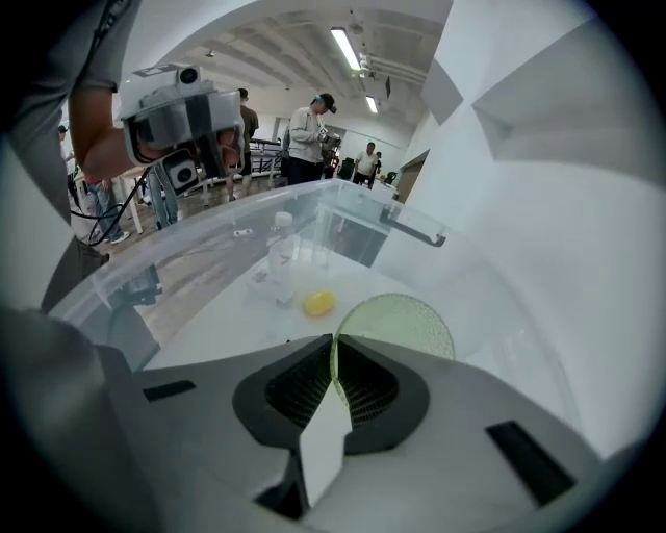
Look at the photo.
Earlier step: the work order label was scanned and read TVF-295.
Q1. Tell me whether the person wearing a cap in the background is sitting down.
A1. No, they are standing.

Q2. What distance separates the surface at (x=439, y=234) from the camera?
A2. Approx. 34.1 cm

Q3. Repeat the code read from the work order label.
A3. TVF-295

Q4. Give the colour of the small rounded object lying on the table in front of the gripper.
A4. Yellow

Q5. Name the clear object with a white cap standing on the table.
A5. A bottle

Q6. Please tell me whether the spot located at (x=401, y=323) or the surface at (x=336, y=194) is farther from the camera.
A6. The surface at (x=336, y=194)

